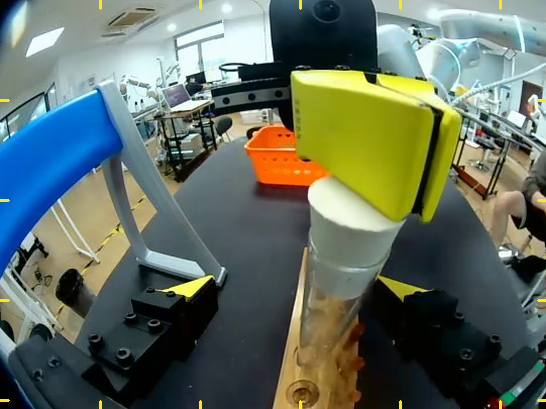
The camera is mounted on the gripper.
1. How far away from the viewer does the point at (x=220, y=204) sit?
Estimated at 42.0 cm.
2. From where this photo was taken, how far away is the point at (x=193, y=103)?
Its depth is about 183.0 cm.
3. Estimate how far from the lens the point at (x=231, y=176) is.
Estimated at 50.8 cm.
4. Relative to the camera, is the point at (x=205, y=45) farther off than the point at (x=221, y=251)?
yes
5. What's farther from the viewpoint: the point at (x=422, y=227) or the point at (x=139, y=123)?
Looks like the point at (x=139, y=123).
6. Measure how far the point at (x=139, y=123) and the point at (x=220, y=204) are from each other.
Roughly 445.2 cm in a straight line.
